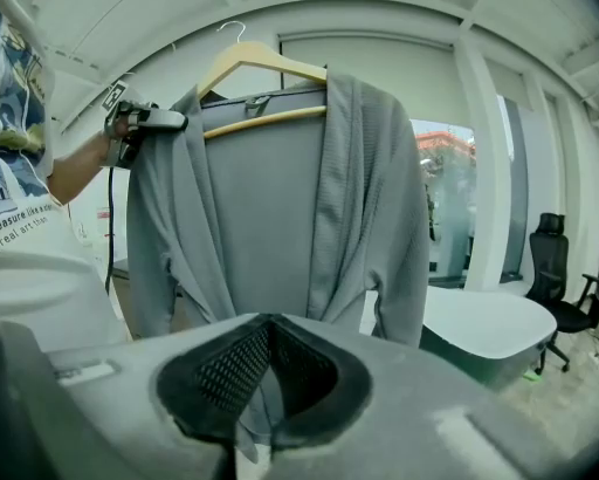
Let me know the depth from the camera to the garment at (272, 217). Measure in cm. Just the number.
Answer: 21.1
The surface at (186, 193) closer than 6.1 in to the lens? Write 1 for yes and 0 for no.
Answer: 0
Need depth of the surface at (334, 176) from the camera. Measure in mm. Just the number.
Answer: 189
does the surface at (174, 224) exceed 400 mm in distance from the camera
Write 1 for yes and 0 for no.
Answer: 0
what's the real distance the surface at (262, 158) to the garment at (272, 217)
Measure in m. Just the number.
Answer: 0.074
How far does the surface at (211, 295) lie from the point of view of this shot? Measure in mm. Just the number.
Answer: 208
